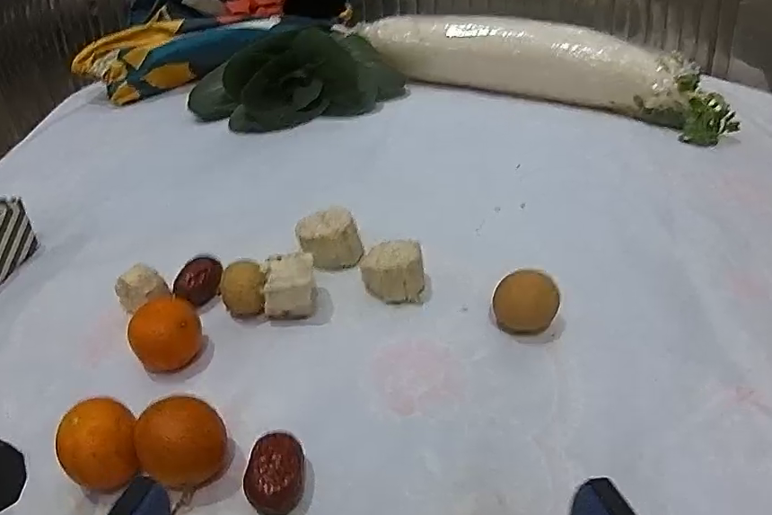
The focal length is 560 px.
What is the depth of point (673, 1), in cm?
49.2
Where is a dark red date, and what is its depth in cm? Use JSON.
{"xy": [274, 473], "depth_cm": 17.1}
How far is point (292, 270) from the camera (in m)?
0.234
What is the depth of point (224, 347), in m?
0.236
